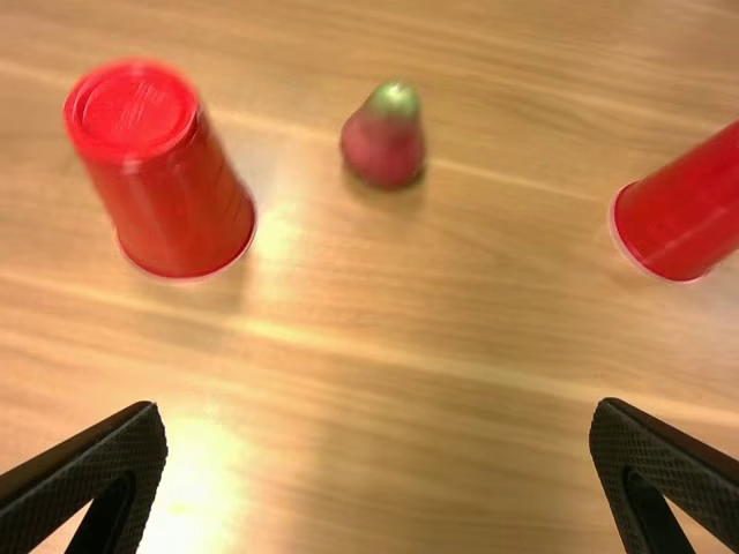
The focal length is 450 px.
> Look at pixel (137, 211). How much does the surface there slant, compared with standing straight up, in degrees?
approximately 7 degrees
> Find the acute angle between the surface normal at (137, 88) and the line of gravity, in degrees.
approximately 5 degrees
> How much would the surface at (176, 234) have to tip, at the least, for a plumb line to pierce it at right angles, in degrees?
approximately 83 degrees
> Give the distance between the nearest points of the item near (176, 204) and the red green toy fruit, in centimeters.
approximately 7.2 cm
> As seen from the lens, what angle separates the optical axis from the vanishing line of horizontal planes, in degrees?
approximately 67 degrees
